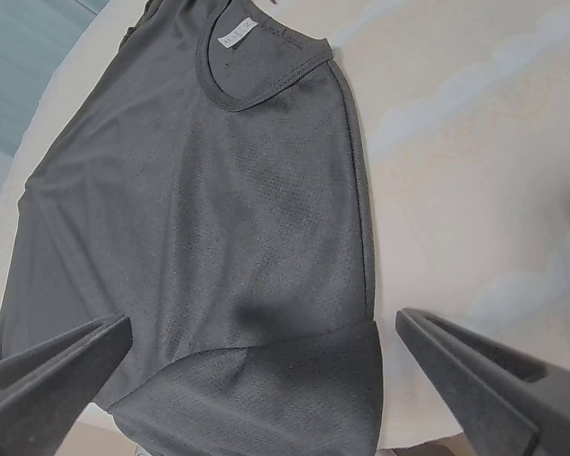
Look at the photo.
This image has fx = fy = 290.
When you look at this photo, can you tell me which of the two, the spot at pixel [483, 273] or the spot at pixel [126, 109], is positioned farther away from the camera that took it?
The spot at pixel [126, 109].

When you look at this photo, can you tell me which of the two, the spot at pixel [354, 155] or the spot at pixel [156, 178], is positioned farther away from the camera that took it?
The spot at pixel [156, 178].

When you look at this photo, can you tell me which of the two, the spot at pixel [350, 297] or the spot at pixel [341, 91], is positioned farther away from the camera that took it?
The spot at pixel [341, 91].

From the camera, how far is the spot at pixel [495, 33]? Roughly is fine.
10 cm.

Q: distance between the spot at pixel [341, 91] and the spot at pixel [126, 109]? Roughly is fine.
25 cm.

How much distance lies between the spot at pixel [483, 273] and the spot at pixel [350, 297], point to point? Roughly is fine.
5 cm.

